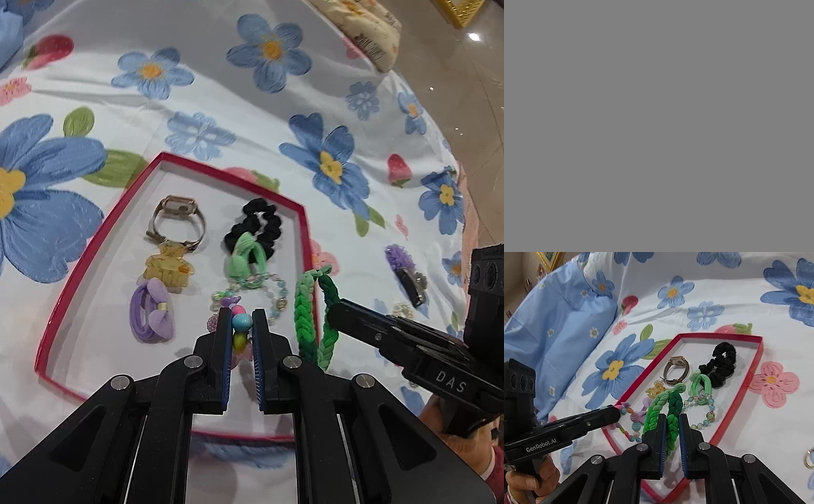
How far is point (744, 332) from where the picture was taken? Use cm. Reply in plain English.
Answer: 25 cm, roughly.
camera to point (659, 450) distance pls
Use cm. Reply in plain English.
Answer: The camera is 8 cm from point (659, 450).
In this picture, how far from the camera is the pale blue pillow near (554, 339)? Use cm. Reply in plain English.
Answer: Its depth is about 62 cm.
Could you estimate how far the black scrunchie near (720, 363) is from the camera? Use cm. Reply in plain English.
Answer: 23 cm.
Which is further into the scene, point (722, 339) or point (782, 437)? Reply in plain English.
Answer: Probably point (722, 339).
